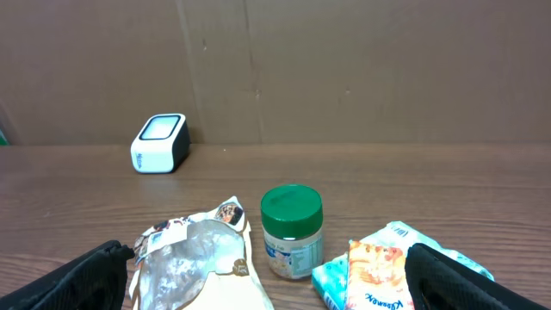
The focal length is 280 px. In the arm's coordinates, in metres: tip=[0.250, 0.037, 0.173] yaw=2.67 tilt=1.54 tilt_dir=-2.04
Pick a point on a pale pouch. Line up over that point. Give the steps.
Pale pouch: pixel (195, 272)
Going straight down, the gripper lands: below the image
Gap right in the image ≈ -0.097 m
Gap up in the image ≈ 0.137 m
Image right, in the arm's axes = (cos(yaw), sin(yaw)) = (cos(2.67), sin(2.67)) = (-0.891, 0.454)
Image up, in the arm's axes = (-sin(yaw), cos(yaw)) = (-0.454, -0.891)
Move = gap right × image right + gap up × image up = -0.097 × (-0.891, 0.454) + 0.137 × (-0.454, -0.891) = (0.024, -0.166) m
Goal = tip + move = (0.250, 0.037) + (0.024, -0.166) = (0.274, -0.129) m
Distance to move = √(0.024² + (-0.166)²) = 0.168 m
Lined up before moving (within 0.02 m)? 0.168 ≥ 0.02, so no
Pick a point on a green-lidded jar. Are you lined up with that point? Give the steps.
Green-lidded jar: pixel (291, 210)
Going straight down, the gripper lands: below the image
Gap right in the image ≈ 0.008 m
Gap up in the image ≈ 0.161 m
Image right, in the arm's axes = (cos(yaw), sin(yaw)) = (cos(2.67), sin(2.67)) = (-0.891, 0.454)
Image up, in the arm's axes = (-sin(yaw), cos(yaw)) = (-0.454, -0.891)
Move = gap right × image right + gap up × image up = 0.008 × (-0.891, 0.454) + 0.161 × (-0.454, -0.891) = (-0.080, -0.140) m
Goal = tip + move = (0.250, 0.037) + (-0.080, -0.140) = (0.170, -0.103) m
Distance to move = √((-0.080)² + (-0.140)²) = 0.161 m
Lined up (within 0.02 m)? 0.161 ≥ 0.02, so no
